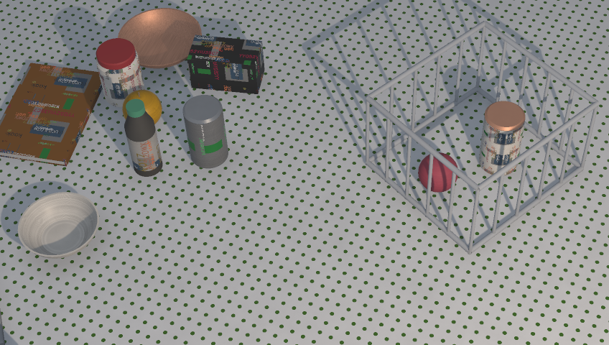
(1) Measure the straight-line distance from the jar @ 118,70 to the box @ 226,64. In feet, please.
Solution: Estimated: 0.6 feet.
(2) Along the viewing direction, how far away is the bottle @ 142,139? In feet, please.
Solution: That's 6.1 feet.
(3) How far apart, point to point, are the can @ 501,136 and the bottle @ 142,139? In feet, please.
Solution: Estimated: 1.9 feet.
(4) Distance from the point at 98,215 to the point at 271,78? In feet, please.
Solution: Somewhere around 1.4 feet.
(5) Give an estimate of the distance between the point at 464,244 and the point at 81,117. In feet, please.
Solution: Around 2.4 feet.
(6) Is the point at 475,325 farther from the camera than the box @ 226,64? True or false?
Solution: False.
